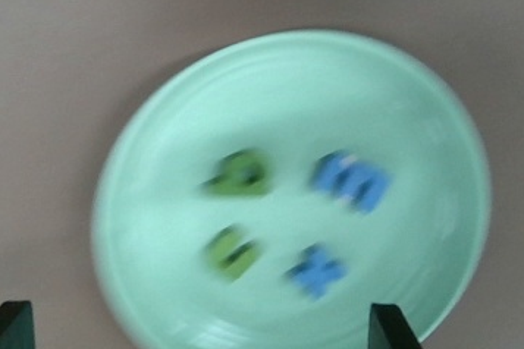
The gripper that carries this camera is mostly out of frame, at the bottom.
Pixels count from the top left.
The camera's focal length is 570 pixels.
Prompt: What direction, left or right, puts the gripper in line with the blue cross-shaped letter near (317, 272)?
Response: Right.

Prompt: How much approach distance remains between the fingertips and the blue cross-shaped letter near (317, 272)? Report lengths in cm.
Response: 14.7 centimetres.

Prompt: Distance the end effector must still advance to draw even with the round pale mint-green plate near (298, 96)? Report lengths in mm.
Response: 137 millimetres.

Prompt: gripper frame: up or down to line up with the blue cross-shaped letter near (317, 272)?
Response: Down.

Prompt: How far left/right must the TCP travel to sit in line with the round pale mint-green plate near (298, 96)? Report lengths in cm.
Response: Right: 4.2 centimetres.

